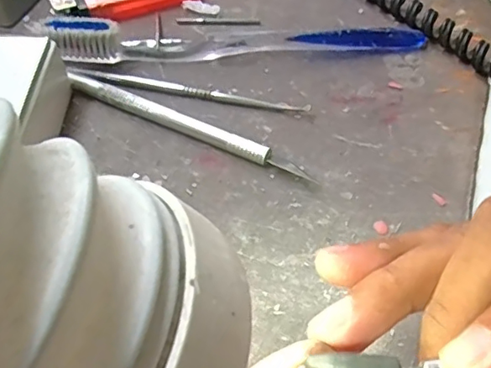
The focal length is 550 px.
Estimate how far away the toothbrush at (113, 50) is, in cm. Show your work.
Opposite edges: (53, 40), (426, 40)
Physical span parallel to the image plane ≈ 18.5 cm
Apparent span = 426 − 53 = 373 px
Distance = focal length × physical span / apparent span = 550 × 18.5 / 373 = 27.3 cm
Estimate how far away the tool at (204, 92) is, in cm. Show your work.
Opposite edges: (69, 71), (307, 112)
Physical span parallel to the image plane ≈ 11.6 cm
Apparent span = √((307 − 69)² + (112 − 71)²) = 242 px
Distance = focal length × physical span / apparent span = 550 × 11.6 / 242 = 26.4 cm
